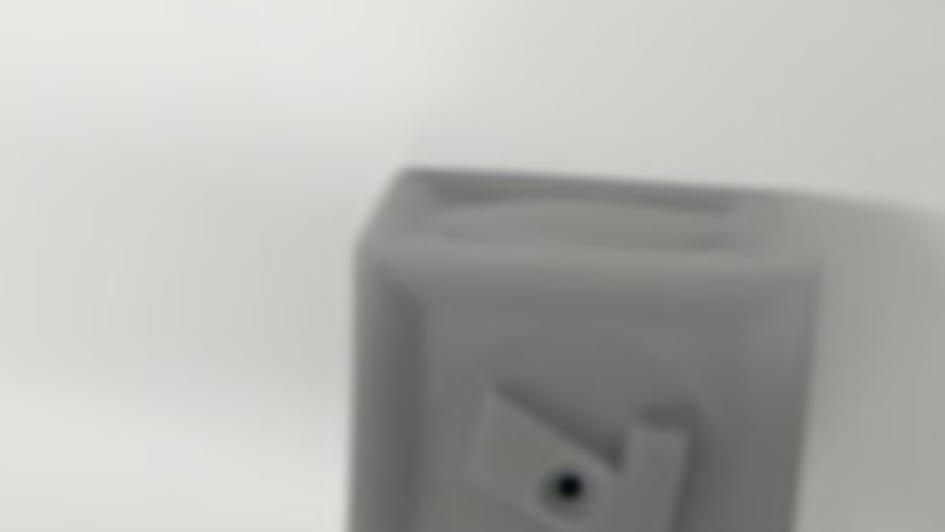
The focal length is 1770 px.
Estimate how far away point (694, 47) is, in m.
0.248
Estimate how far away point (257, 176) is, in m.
0.254
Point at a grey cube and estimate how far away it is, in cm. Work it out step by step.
Pixel: (582, 393)
Edge pixels: (356, 417), (800, 441)
Size in pixels = √((800 - 356)² + (441 - 417)²) = 445 px
Real size ≈ 5.2 cm
Distance from the camera = focal length · real size / size in pixels = 1770 · 5.2 / 445 = 20.7 cm
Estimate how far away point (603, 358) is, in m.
0.206
